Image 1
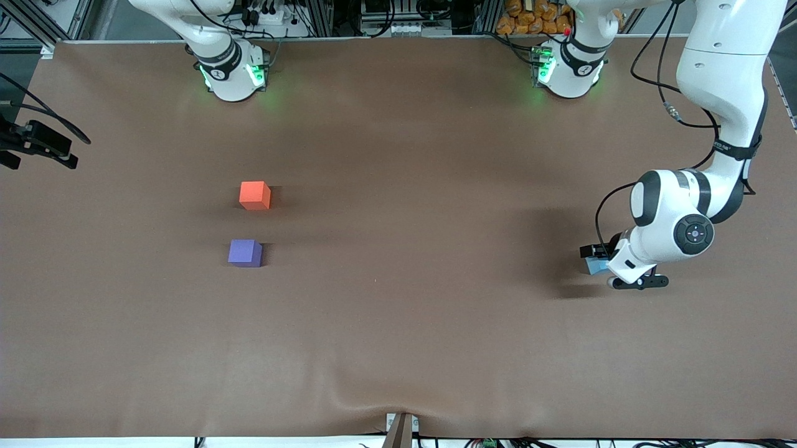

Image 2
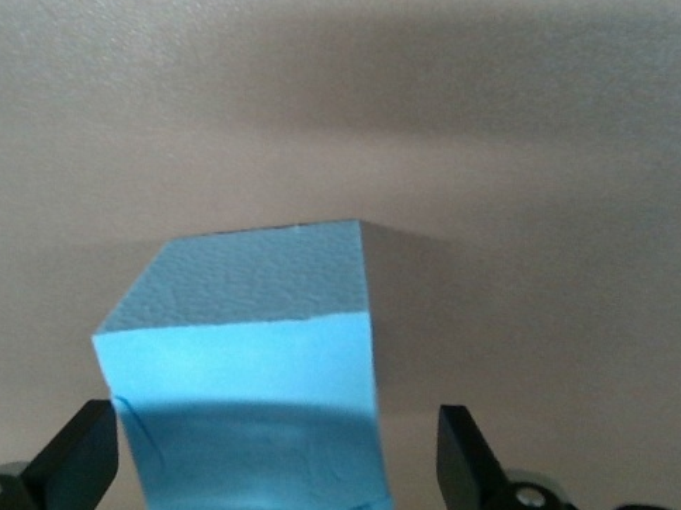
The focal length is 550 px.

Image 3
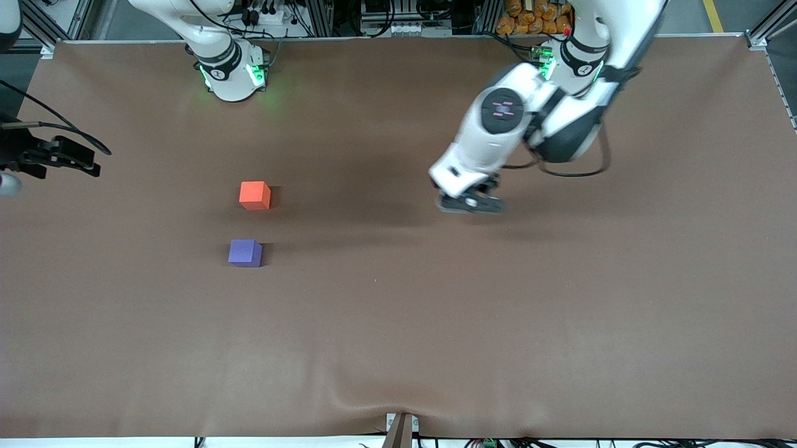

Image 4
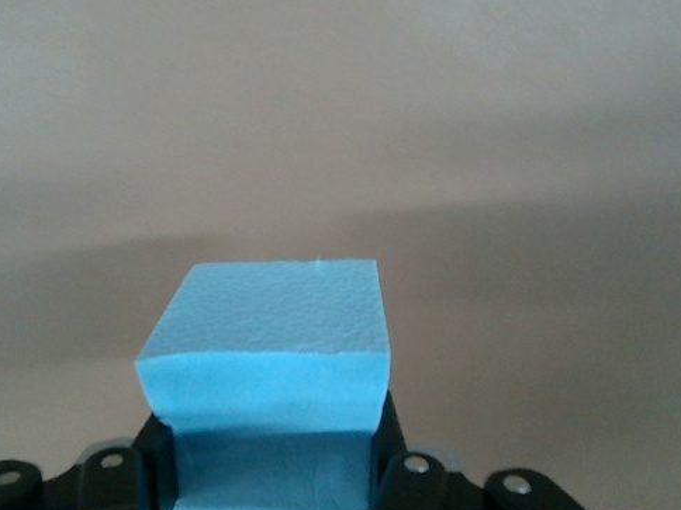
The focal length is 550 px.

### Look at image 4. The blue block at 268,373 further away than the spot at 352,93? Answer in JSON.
{"answer": false}

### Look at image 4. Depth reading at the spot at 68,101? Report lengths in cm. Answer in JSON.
{"answer_cm": 29.8}

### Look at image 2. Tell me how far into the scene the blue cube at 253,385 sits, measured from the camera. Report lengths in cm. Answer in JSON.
{"answer_cm": 11.1}

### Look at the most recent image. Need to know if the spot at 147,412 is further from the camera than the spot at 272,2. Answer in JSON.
{"answer": true}

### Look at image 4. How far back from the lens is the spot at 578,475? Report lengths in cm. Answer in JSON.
{"answer_cm": 40.2}

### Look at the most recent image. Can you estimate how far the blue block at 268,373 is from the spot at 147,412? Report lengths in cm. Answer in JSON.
{"answer_cm": 26.6}

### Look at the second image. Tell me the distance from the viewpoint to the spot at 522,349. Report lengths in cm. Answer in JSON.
{"answer_cm": 16.7}

